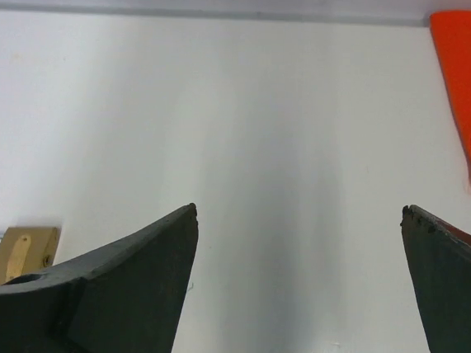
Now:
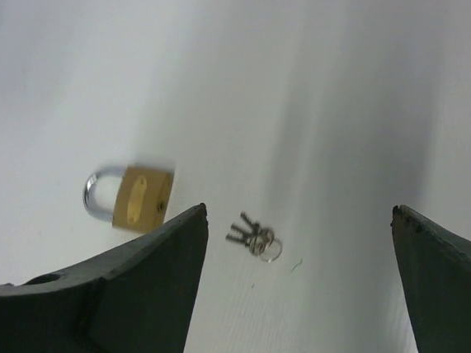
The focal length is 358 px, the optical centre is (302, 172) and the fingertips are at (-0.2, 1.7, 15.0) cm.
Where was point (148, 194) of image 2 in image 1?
[33, 249]
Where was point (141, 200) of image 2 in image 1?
[24, 256]
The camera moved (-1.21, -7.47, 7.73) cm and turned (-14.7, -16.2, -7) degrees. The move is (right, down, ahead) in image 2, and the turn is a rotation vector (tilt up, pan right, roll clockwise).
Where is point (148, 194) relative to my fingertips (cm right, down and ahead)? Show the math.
Same point in image 1: (33, 249)
Lens distortion: small
Without the rotation = (33, 249) rotated by (14.7, 16.2, 7) degrees = (168, 129)
Parallax in y = 129 − 194 = -65 px
Pixels from centre = 129 − 172 = -43 px
Depth = (focal length × move down − pixels from centre × move ahead) ÷ parallax = (358 × (-7.47) − (-43) × 7.73) ÷ (-65) = (-2674.26 − (-332.39)) ÷ (-65) = -2341.87 ÷ (-65) = 36.0 cm
Right of the camera = (x − centre x) × depth ÷ focal length = (148 − 302) × 36.0 ÷ 358 = -15.5 cm
Down from the camera = (y − centre y) × depth ÷ focal length = (194 − 172) × 36.0 ÷ 358 = 2.2 cm
Offset = (right, down, depth) − fingertips = (-15.5, 2.2, 36.0) − (-0.2, 1.7, 15.0) = (-15.3, 0.5, 21.0) cm
Between the fingers? no
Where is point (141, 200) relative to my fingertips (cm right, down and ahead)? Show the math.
Same point in image 1: (24, 256)
Lens distortion: small
Without the rotation = (24, 256) rotated by (14.7, 16.2, 7) degrees = (161, 134)
Parallax in y = 134 − 200 = -66 px
Pixels from centre = 134 − 172 = -38 px
Depth = (focal length × move down − pixels from centre × move ahead) ÷ parallax = (358 × (-7.47) − (-38) × 7.73) ÷ (-66) = (-2674.26 − (-293.74)) ÷ (-66) = -2380.52 ÷ (-66) = 36.1 cm
Right of the camera ≈ -16.4 cm
Down from the camera ≈ 2.8 cm
Offset = (right, down, depth) − fingertips = (-16.4, 2.8, 36.1) − (-0.2, 1.7, 15.0) = (-16.2, 1.1, 21.1) cm
Between the fingers? no
